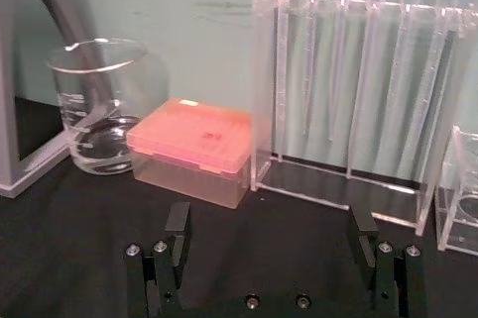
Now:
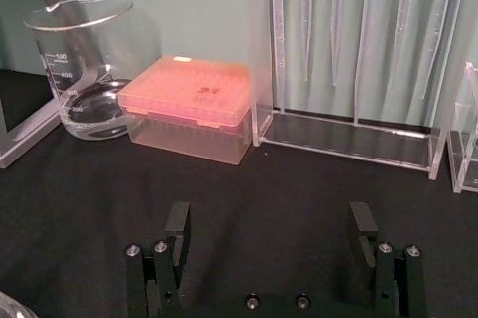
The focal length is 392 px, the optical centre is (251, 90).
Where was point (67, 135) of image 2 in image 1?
[74, 167]
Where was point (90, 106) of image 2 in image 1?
[98, 142]
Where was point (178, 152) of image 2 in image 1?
[178, 192]
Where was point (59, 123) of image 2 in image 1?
[68, 155]
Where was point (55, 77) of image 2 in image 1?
[69, 114]
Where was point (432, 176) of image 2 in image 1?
[418, 232]
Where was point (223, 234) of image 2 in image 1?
[217, 277]
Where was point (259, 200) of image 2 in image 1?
[253, 246]
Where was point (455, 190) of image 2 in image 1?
[439, 248]
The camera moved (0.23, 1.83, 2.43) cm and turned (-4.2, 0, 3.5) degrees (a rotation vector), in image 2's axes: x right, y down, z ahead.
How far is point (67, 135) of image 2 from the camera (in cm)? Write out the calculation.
In image 1: (74, 167)
Lens distortion: small
Corrected for the turn = (74, 167) rotated by (4.2, 0, -3.5) degrees = (80, 148)
Shift in x = 80 - 67 = 13 px
Pixels from centre = 80 - 251 = -171 px
Depth = (focal length · move right - pixels from centre · move ahead) / shift = (392 · 0.23 - (-171) · 2.43) / 13 = (90.16 - (-415.53)) / 13 = 505.69 / 13 = 38.9 cm
